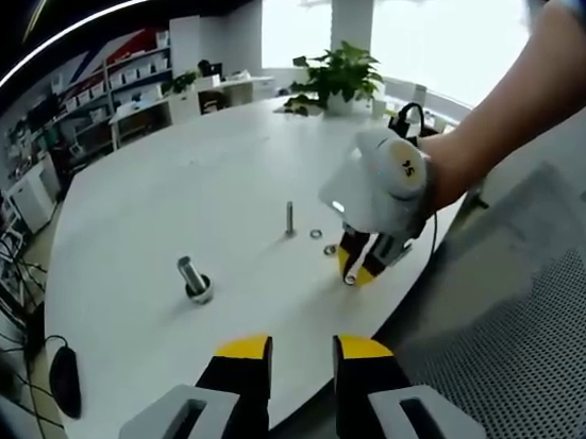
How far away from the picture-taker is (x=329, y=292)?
0.903ft

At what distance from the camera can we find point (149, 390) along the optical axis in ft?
0.534

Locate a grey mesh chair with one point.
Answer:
(518, 330)

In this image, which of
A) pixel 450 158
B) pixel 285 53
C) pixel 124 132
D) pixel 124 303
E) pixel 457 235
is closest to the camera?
pixel 450 158

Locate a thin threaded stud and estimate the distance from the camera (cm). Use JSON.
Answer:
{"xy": [288, 218], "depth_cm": 33.4}

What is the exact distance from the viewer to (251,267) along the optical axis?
12.11 inches

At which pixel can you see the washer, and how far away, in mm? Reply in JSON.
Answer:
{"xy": [348, 282], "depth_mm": 286}

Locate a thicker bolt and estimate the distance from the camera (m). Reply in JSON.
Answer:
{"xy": [195, 280], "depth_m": 0.244}

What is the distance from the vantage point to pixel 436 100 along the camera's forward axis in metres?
1.763

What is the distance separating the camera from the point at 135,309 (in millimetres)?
245

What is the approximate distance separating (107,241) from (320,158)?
542 mm

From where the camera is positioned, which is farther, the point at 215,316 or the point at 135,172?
the point at 135,172

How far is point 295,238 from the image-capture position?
0.350 meters

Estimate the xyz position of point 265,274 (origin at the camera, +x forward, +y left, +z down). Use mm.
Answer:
(299, 38, 75)

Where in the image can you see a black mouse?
[62,381]

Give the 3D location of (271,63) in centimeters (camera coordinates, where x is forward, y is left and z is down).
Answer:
(329.7, 39.4, -278.7)

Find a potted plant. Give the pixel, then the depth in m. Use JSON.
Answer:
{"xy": [340, 78], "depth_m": 0.784}

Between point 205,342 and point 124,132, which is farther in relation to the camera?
point 124,132

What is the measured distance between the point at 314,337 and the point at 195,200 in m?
0.353

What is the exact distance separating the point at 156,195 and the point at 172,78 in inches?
198.35

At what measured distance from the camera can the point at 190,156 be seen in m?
0.615

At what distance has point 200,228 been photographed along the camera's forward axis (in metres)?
0.373

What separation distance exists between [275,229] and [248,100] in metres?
3.259
